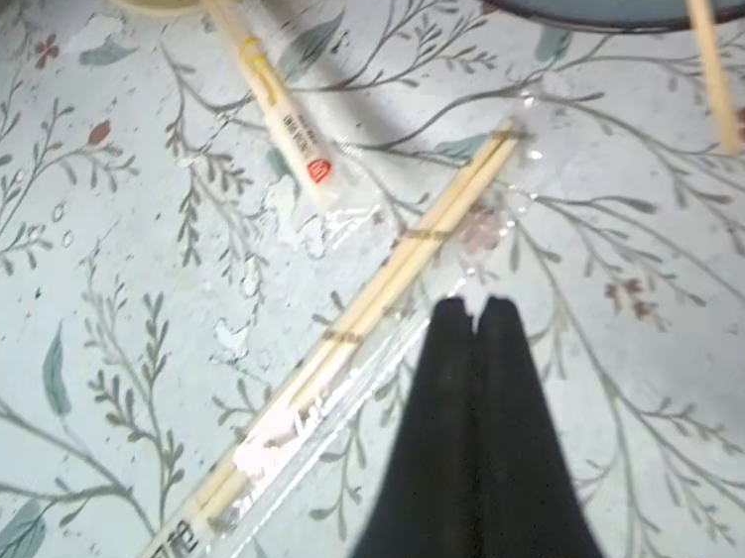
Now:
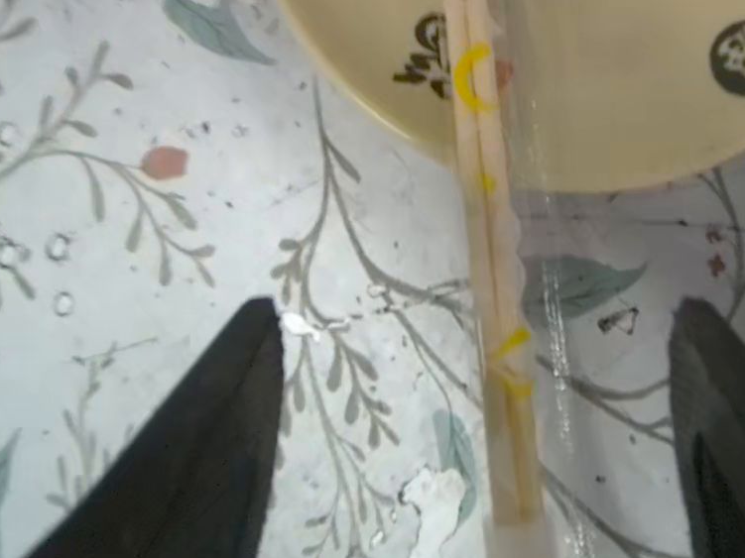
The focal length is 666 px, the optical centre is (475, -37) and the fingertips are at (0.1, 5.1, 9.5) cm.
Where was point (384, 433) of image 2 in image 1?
[244, 183]
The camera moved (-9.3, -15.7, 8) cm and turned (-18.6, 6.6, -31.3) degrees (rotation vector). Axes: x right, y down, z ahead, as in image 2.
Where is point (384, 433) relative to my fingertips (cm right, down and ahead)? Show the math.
Same point in image 1: (244, 183)
Lens distortion: small
Without the rotation = (244, 183) rotated by (18.6, -6.6, 31.3) degrees = (137, -201)
Shift in y = -201 − 433 = -634 px
Pixels from centre = -201 − (-37) = -164 px
Depth = (focal length × move down − pixels from centre × move ahead) / shift = (666 × (-15.7) − (-164) × 8) / (-634) = (-10456.2 − (-1312)) / (-634) = -9144.2 / (-634) = 14.4 cm
Right of the camera ≈ -2.0 cm
Down from the camera ≈ 9.5 cm
From the fingertips = (right, down, depth) − fingertips = (-2.0, 9.5, 14.4) − (0.1, 5.1, 9.5) = (-2.1, 4.4, 4.9) cm
If I closed now, would that point be between the fingertips? no
